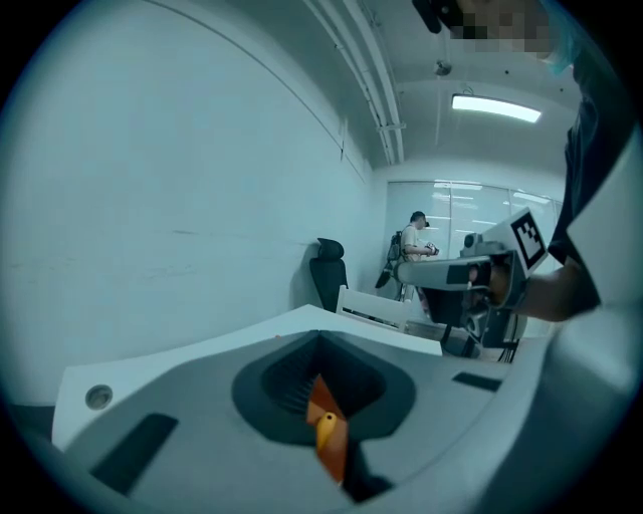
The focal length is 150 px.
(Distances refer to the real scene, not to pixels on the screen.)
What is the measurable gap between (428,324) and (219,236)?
284.0 centimetres

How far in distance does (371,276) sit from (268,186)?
7.377 feet

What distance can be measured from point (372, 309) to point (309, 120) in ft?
4.561

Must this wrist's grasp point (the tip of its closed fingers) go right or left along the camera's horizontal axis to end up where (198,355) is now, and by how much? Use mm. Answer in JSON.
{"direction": "left", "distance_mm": 313}

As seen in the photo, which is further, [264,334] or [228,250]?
[228,250]

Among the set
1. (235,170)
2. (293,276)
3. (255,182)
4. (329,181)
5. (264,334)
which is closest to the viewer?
(264,334)

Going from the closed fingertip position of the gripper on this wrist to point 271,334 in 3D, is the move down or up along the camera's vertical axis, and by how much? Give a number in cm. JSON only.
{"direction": "down", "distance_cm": 20.8}

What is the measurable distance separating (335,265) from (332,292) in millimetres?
251

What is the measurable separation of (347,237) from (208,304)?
1.493m

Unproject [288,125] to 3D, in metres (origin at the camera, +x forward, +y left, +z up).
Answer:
(0.795, 0.198, 0.850)

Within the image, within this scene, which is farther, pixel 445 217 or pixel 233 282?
pixel 445 217

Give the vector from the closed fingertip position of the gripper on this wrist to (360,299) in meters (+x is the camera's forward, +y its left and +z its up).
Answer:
(0.631, -0.199, -0.168)

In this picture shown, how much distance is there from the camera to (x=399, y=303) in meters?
0.629

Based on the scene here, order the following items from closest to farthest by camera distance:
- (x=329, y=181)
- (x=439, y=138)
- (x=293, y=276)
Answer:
(x=293, y=276) → (x=329, y=181) → (x=439, y=138)

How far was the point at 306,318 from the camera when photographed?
59.9 cm

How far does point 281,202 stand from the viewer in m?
0.861

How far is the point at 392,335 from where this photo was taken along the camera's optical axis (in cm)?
49.2

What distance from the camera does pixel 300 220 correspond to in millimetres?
1030

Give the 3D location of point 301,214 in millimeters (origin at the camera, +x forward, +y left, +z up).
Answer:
(1034, 122, 295)

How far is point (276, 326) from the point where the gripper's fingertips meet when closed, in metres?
0.481

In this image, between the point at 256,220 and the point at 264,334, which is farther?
the point at 256,220

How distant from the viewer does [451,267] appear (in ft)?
0.371

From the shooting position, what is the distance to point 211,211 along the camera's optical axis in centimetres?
53.4

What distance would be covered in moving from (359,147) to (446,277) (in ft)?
8.143

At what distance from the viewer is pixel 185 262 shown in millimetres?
467

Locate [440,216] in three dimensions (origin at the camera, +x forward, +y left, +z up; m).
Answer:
(2.010, -1.942, 0.644)

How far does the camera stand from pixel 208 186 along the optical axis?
50.3 cm
